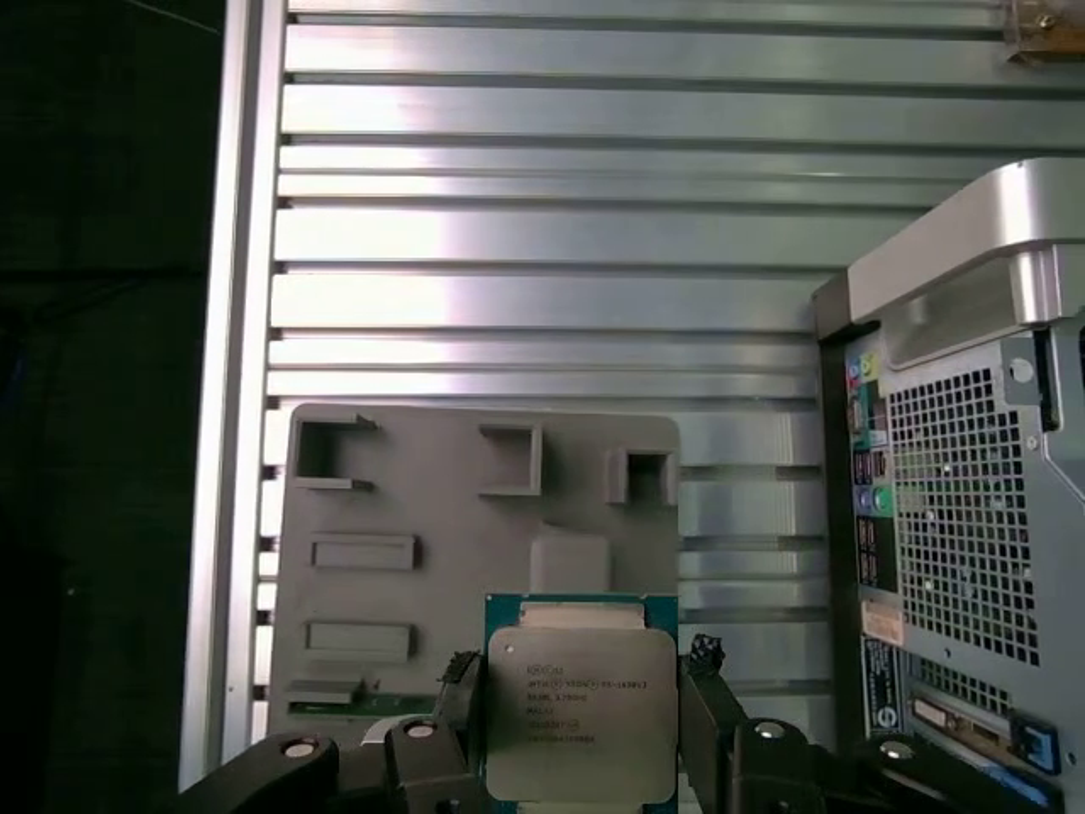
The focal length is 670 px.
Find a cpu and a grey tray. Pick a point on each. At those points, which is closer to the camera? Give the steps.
Cpu: pixel (580, 728), depth ≈ 14.8 cm
Grey tray: pixel (426, 492), depth ≈ 37.2 cm
Compare the depths: 14.8 < 37.2
Closer: cpu
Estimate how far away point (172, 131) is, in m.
1.26
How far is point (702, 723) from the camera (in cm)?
12.8
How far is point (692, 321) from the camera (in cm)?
39.4
